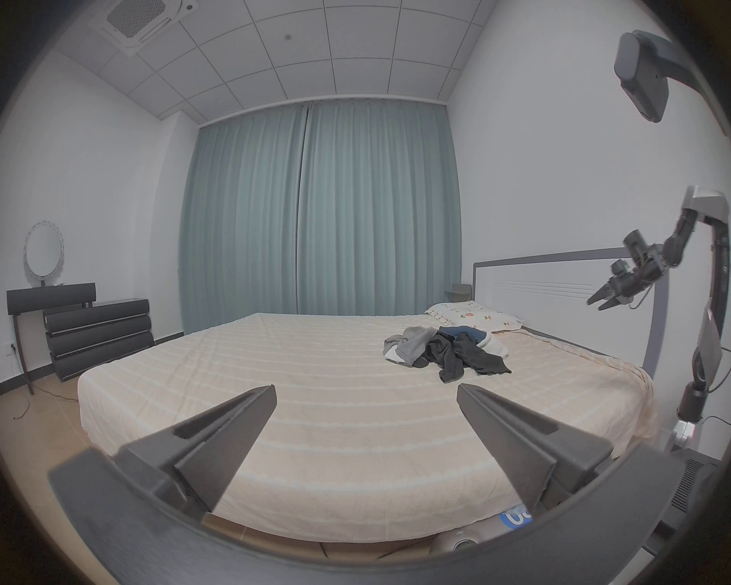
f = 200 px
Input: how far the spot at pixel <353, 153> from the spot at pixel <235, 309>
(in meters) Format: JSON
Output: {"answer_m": 2.11}
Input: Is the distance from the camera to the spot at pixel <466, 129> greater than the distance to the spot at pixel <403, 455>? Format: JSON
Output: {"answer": true}
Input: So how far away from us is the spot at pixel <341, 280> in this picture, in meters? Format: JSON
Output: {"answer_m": 1.93}
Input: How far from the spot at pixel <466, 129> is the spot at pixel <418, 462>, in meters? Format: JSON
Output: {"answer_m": 2.45}
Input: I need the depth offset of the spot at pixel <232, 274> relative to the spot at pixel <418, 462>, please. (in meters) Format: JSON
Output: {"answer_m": 1.64}
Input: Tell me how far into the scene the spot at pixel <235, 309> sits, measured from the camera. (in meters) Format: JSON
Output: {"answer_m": 1.95}
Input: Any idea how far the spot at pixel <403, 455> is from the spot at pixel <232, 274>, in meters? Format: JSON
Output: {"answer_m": 2.29}
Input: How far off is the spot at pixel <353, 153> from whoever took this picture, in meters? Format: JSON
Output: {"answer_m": 1.83}
